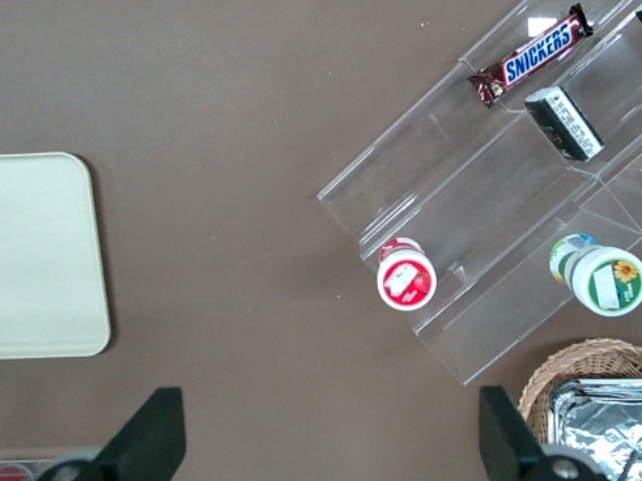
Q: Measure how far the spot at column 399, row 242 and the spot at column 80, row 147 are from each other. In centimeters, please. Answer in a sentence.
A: Going straight from the spot at column 399, row 242 to the spot at column 80, row 147 covers 41.3 centimeters.
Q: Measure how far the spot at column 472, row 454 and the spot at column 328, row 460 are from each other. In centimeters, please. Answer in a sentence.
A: Going straight from the spot at column 472, row 454 to the spot at column 328, row 460 covers 18.8 centimeters.
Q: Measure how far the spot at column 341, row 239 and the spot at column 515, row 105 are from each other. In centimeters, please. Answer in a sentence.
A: Going straight from the spot at column 341, row 239 to the spot at column 515, row 105 covers 25.8 centimeters.
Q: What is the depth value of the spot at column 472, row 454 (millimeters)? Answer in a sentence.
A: The distance from the camera to the spot at column 472, row 454 is 677 millimeters.
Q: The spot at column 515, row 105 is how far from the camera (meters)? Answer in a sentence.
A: In this image, the depth of the spot at column 515, row 105 is roughly 0.566 meters.
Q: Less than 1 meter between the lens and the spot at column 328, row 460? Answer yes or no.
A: Yes.
